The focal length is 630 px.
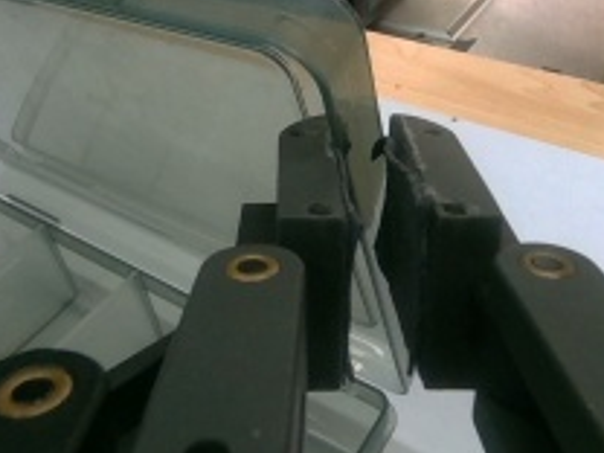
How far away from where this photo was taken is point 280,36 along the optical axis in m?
0.098

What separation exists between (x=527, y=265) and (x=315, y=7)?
2.02 inches

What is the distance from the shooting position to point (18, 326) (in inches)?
9.65

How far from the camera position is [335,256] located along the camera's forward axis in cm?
8.2

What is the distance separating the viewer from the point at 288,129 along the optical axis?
4.21 inches

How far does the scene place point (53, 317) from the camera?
0.850ft

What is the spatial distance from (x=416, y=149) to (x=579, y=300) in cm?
4.0

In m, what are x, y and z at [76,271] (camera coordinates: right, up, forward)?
(-0.087, -0.017, 0.247)

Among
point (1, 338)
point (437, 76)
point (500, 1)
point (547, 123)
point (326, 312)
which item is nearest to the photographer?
point (326, 312)

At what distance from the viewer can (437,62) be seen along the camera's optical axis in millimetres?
413

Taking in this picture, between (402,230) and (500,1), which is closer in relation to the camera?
(402,230)

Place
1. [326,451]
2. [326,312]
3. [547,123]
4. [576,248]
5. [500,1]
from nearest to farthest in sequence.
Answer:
[326,312]
[326,451]
[576,248]
[547,123]
[500,1]

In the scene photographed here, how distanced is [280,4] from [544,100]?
317 mm

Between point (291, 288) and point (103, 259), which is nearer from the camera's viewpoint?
point (291, 288)

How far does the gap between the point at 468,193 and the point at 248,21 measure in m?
0.045

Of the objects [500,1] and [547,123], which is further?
[500,1]

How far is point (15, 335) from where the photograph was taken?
246mm

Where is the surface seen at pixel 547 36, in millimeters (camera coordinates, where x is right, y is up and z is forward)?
(707, 548, 1768)

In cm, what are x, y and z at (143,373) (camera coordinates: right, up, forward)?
(-1.7, -1.6, 6.9)

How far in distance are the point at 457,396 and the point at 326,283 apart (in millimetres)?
158

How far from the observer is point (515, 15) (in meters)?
1.868

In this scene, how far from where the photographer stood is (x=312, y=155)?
0.097 meters

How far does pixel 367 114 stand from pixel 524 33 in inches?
73.91
